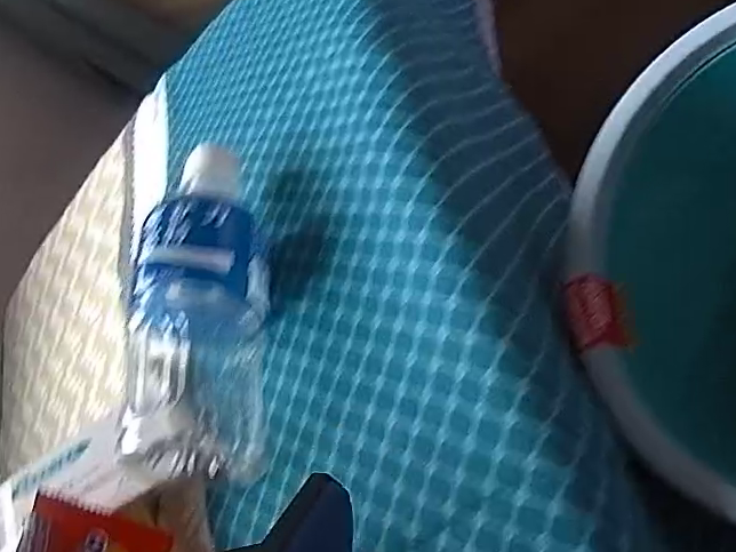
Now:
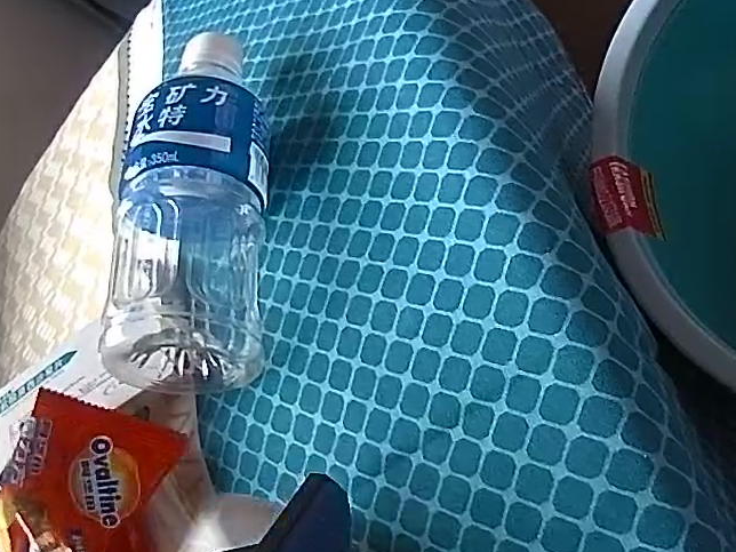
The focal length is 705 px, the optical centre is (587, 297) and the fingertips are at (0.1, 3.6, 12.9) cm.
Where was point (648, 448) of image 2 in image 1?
out of view
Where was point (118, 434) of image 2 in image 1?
[117, 532]
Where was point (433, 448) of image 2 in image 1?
out of view
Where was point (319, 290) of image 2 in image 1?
[317, 400]
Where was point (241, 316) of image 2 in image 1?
[246, 419]
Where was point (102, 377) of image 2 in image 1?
[116, 471]
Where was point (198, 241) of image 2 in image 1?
[205, 345]
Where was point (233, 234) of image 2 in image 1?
[238, 339]
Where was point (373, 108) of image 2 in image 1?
[363, 231]
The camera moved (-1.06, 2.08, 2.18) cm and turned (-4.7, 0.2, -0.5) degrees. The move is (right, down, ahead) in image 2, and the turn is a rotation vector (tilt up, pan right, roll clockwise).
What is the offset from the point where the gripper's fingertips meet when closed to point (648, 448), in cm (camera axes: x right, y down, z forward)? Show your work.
Match in image 1: out of view, so can't triangulate
Depth by eye ≈ 17.8 cm
Right of the camera = (x - centre x) × depth / focal length = (648 - 587) × 17.8 / 705 = 1.5 cm
Down from the camera = (y - centre y) × depth / focal length = (448 - 297) × 17.8 / 705 = 3.8 cm
From the fingertips = (right, down, depth) - fingertips = (1.5, 3.8, 17.8) - (0.1, 3.6, 12.9) = (1.4, 0.2, 4.9) cm
Would closing now pinch that exact spot? no
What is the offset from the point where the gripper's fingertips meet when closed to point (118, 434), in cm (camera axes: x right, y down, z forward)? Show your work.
Match in image 1: (117, 532)
Lens distortion: too large to triangulate
Depth by eye ≈ 23.0 cm
Right of the camera ≈ -18.6 cm
Down from the camera ≈ 5.4 cm
From the fingertips = (right, down, depth) - fingertips = (-18.6, 5.4, 23.0) - (0.1, 3.6, 12.9) = (-18.7, 1.8, 10.1) cm
Would closing now pinch that exact spot? no
